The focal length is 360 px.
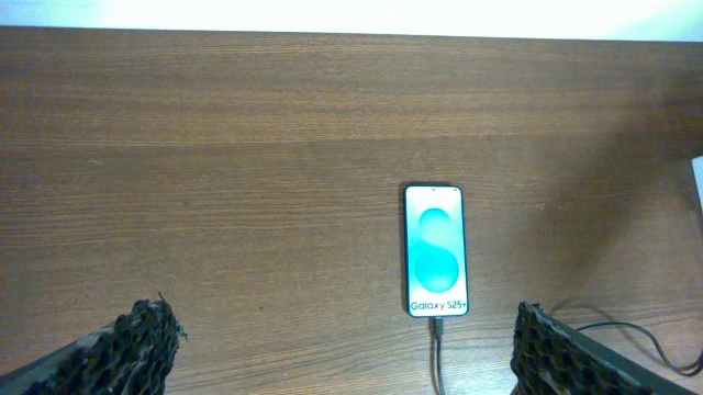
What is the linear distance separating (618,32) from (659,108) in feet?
0.436

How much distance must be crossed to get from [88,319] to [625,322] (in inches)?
25.66

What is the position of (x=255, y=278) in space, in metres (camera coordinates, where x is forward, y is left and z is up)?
(0.405, 0.110, -0.091)

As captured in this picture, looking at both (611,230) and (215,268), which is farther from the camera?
(611,230)

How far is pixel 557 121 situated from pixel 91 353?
577 millimetres

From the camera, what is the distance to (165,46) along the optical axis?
1.419 ft

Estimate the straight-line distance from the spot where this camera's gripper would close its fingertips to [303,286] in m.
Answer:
0.329

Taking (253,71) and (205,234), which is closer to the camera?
(205,234)

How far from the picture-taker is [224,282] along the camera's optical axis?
0.399m

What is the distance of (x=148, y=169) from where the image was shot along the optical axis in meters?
0.406

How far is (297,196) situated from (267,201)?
35mm

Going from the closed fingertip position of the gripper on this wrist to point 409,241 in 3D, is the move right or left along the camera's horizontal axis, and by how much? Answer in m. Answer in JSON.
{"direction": "right", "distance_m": 0.070}

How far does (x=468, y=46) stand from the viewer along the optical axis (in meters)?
0.504

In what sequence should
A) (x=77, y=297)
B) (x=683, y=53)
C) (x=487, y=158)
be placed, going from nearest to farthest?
(x=77, y=297)
(x=487, y=158)
(x=683, y=53)

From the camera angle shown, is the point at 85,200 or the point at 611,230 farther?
the point at 611,230

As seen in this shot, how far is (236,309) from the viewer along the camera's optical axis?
0.396 m

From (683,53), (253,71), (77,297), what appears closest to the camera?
(77,297)

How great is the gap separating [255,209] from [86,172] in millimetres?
190

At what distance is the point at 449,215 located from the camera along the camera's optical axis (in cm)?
44.5

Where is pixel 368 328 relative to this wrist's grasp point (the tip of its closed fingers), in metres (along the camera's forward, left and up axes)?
(0.321, -0.020, -0.118)

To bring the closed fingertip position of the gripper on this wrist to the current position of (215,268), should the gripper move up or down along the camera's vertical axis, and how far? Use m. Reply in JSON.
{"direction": "down", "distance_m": 0.045}

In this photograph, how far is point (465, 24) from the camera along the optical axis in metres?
0.481

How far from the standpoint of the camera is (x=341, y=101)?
0.459m

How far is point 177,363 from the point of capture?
0.377 metres

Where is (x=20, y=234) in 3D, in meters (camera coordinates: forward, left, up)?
(0.374, 0.352, -0.038)

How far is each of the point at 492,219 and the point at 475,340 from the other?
6.02 inches

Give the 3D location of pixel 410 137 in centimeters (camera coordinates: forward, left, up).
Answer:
(46.6, -7.6, 7.9)
